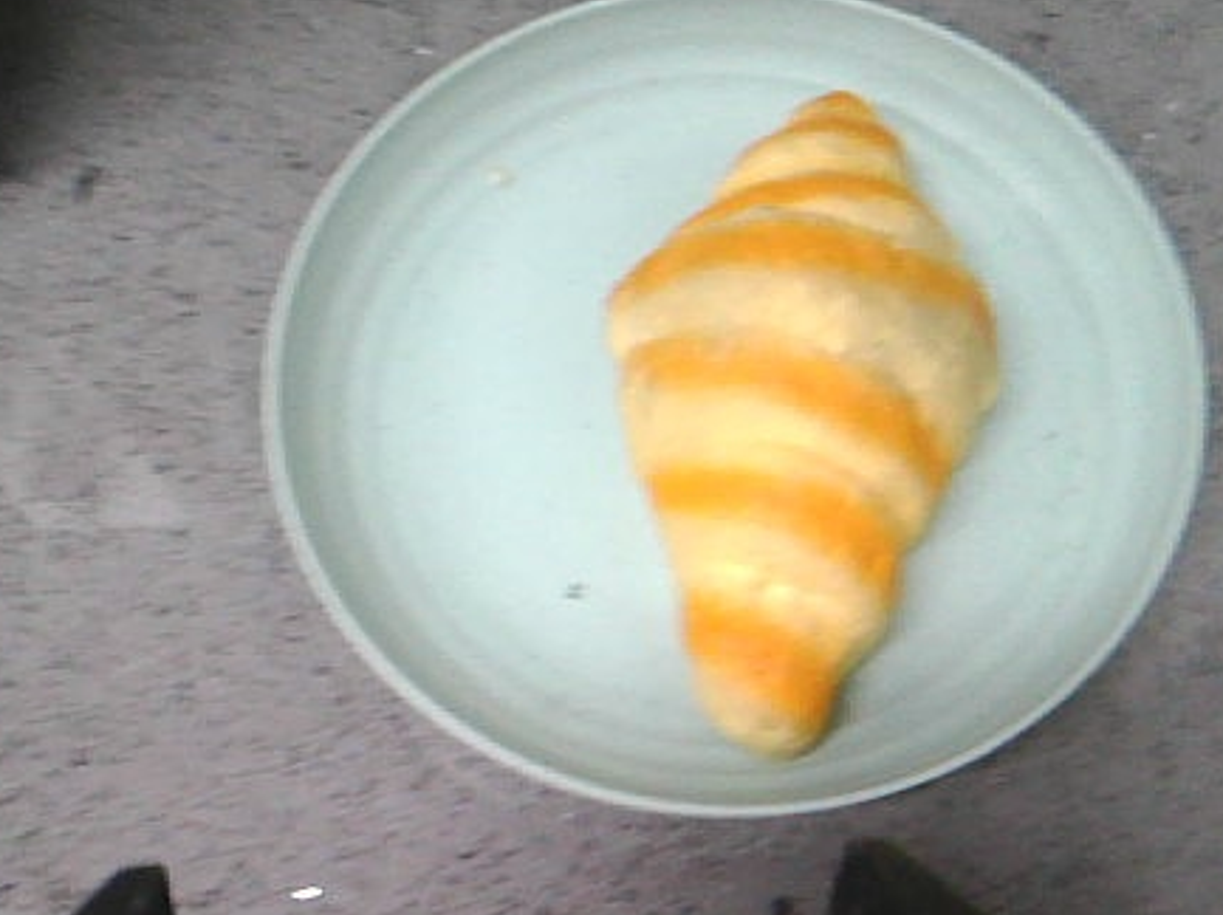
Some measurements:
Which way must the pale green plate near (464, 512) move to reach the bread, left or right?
Right
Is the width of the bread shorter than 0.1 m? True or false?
True
